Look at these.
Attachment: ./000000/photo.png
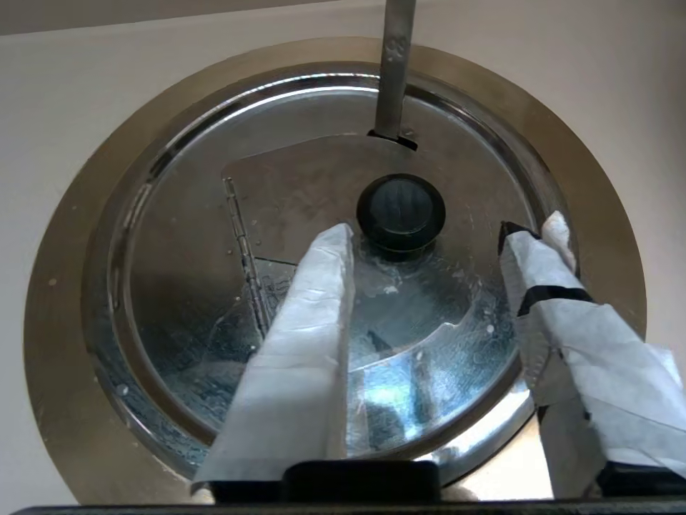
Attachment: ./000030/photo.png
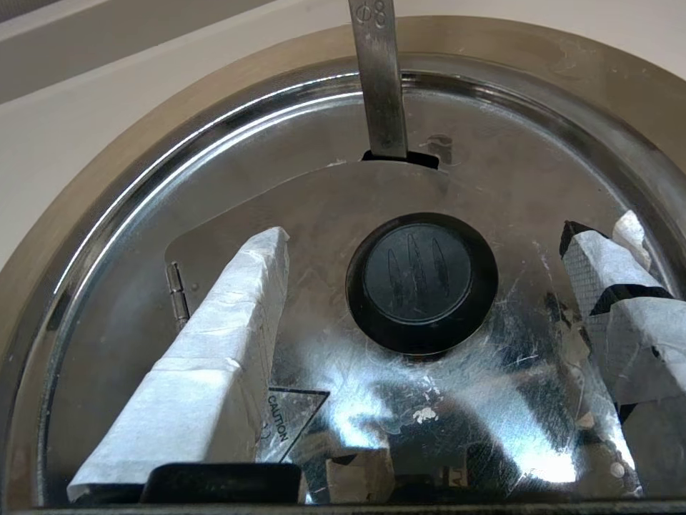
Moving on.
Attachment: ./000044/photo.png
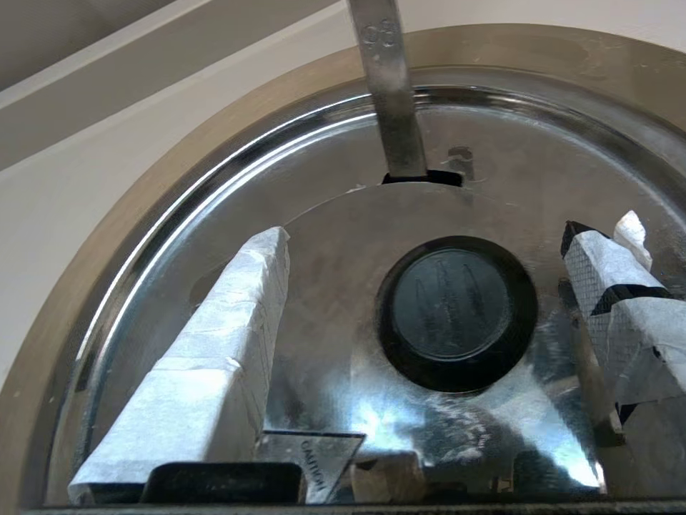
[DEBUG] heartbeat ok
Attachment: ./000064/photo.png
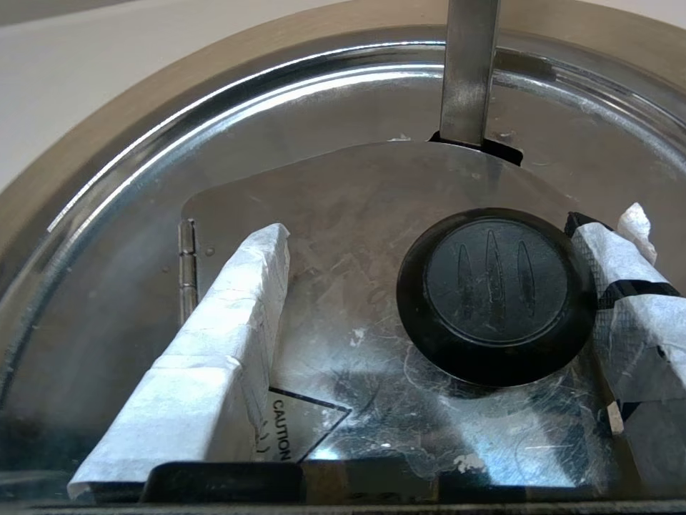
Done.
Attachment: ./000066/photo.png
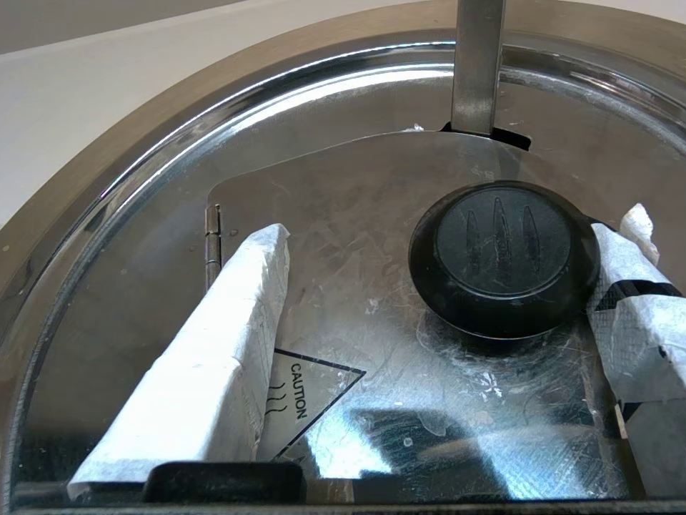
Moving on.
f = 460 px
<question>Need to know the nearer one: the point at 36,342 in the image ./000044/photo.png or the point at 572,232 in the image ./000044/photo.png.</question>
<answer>point at 572,232 in the image ./000044/photo.png</answer>
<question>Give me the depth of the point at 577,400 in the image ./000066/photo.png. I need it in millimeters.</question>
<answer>97</answer>
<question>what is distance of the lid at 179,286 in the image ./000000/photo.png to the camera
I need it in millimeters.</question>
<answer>236</answer>
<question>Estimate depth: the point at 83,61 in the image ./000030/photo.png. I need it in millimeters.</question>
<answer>264</answer>
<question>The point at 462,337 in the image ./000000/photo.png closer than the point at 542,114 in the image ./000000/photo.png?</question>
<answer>Yes</answer>
